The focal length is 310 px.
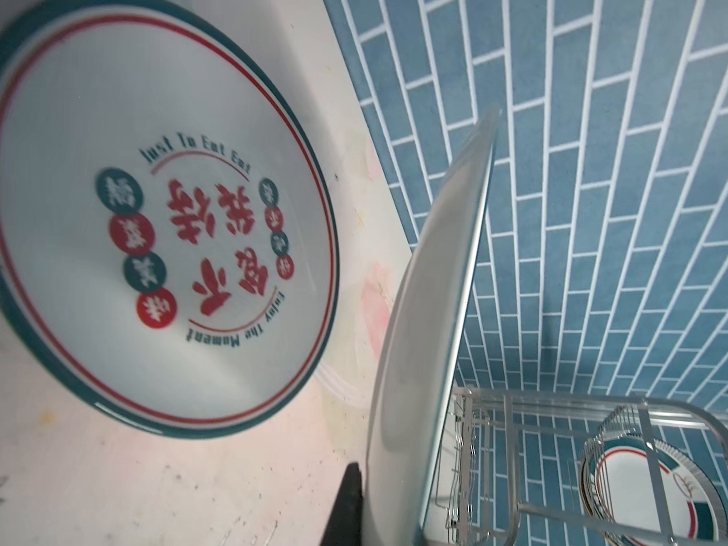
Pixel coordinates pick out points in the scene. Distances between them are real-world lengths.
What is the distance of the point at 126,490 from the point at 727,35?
0.553 m

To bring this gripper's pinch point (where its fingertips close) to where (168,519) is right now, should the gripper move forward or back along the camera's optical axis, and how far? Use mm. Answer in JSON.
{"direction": "forward", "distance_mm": 57}

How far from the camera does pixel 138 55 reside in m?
0.159

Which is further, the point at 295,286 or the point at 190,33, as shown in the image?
the point at 295,286

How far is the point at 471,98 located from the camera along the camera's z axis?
0.388 meters

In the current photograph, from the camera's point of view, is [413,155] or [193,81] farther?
[413,155]

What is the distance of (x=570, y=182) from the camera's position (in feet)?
1.380

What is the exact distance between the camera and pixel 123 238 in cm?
14.4

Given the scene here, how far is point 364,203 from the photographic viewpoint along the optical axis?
0.385 meters

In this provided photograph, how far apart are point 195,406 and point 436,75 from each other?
15.97 inches

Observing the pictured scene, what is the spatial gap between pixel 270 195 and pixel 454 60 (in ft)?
0.931

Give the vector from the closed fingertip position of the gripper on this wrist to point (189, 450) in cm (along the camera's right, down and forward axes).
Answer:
(-9.6, 3.4, 7.1)

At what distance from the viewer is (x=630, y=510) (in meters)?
0.452

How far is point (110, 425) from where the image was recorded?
0.133m

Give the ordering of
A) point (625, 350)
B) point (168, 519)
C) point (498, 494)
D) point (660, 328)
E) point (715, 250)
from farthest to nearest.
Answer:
point (498, 494) > point (625, 350) > point (660, 328) > point (715, 250) > point (168, 519)

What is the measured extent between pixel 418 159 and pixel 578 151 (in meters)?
0.204

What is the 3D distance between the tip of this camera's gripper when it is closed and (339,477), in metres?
0.236

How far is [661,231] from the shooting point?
43.1 centimetres

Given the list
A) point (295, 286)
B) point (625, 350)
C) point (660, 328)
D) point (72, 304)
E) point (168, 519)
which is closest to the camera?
point (72, 304)

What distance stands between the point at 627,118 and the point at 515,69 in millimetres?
139

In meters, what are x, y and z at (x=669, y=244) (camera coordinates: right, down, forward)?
(0.452, -0.039, 0.443)

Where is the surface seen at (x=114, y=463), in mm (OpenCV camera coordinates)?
(-109, 78, 132)

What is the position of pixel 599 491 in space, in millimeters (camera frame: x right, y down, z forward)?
(395, 341, 479)

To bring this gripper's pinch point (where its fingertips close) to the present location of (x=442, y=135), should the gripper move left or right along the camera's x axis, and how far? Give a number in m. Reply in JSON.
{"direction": "right", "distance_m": 0.105}

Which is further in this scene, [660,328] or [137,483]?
[660,328]

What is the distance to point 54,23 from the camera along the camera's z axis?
12.8 cm

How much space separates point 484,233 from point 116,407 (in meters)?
0.508
